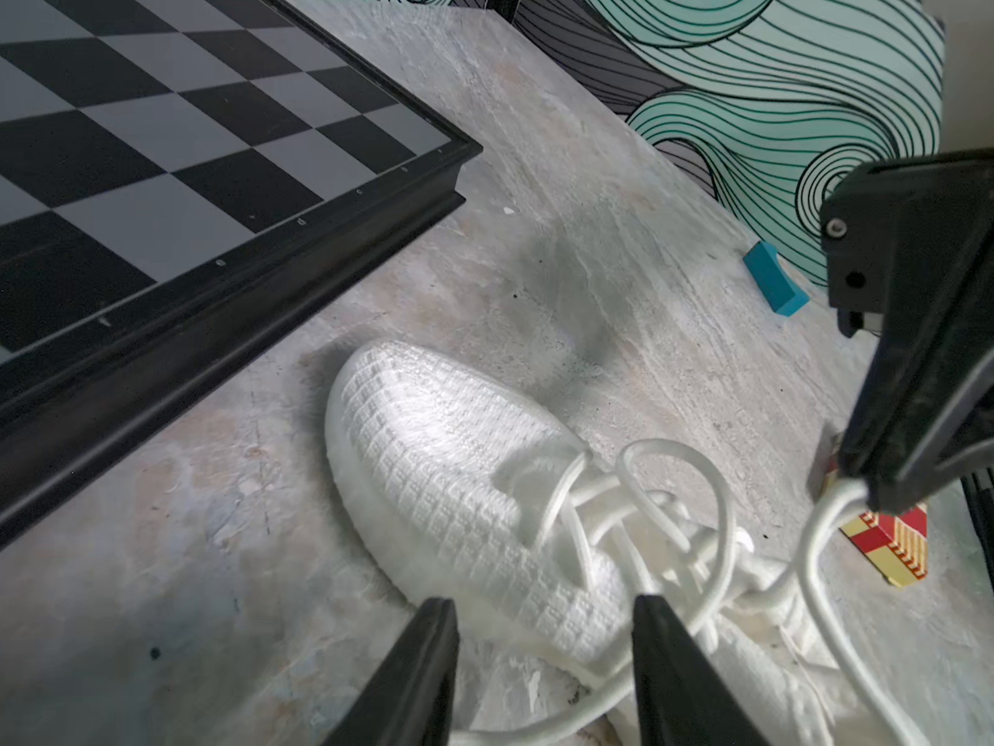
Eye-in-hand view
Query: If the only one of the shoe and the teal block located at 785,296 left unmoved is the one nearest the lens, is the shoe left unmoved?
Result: Yes
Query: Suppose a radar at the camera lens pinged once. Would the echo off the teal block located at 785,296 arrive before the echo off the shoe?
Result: No
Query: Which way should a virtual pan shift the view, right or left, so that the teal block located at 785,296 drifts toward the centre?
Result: Right
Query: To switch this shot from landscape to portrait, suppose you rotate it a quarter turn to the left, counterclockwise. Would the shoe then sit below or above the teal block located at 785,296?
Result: Below
